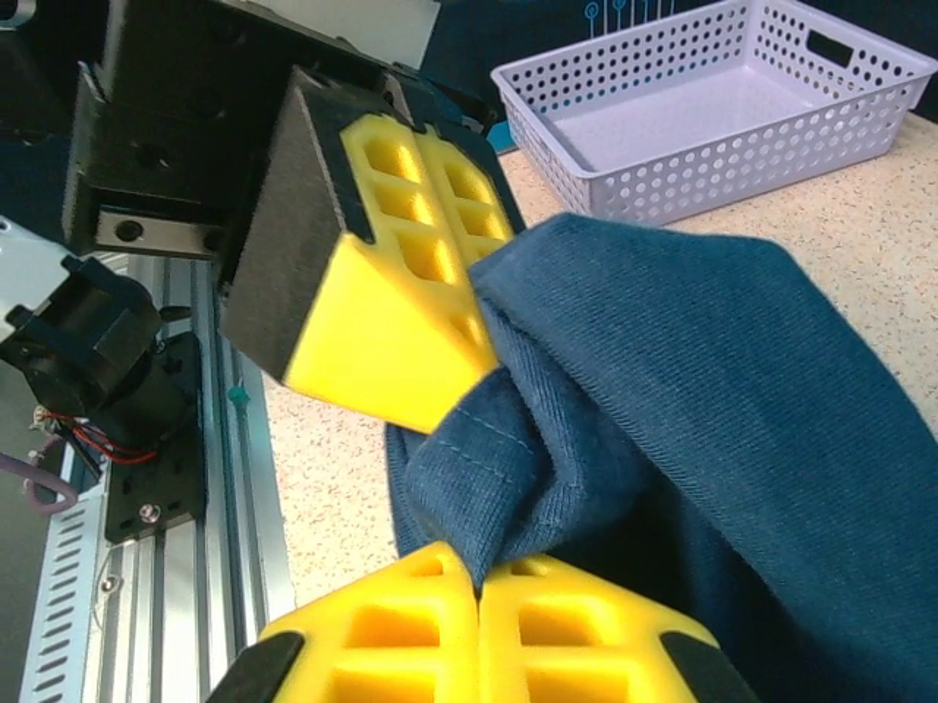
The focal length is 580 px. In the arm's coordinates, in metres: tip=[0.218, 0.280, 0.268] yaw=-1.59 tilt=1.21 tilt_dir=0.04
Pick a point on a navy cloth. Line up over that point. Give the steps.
Navy cloth: pixel (685, 431)
Spot straight below the gripper: (479, 570)
Gap right in the picture ≈ 0.032 m
Gap up in the picture ≈ 0.008 m
Picture right, in the arm's axes = (cos(yaw), sin(yaw)) = (cos(-1.59), sin(-1.59)) = (-0.019, -1.000)
Picture up, in the arm's axes = (-sin(yaw), cos(yaw)) = (1.000, -0.019)
Move = gap right · picture right + gap up · picture up = 0.032 · (-0.019, -1.000) + 0.008 · (1.000, -0.019) = (0.007, -0.032) m
Target = tip + move = (0.218, 0.280) + (0.007, -0.032) = (0.225, 0.248) m
Length of the move = √(0.007² + (-0.032)²) = 0.033 m
Lined up to begin with (within 0.02 m)? 0.033 ≥ 0.02, so no
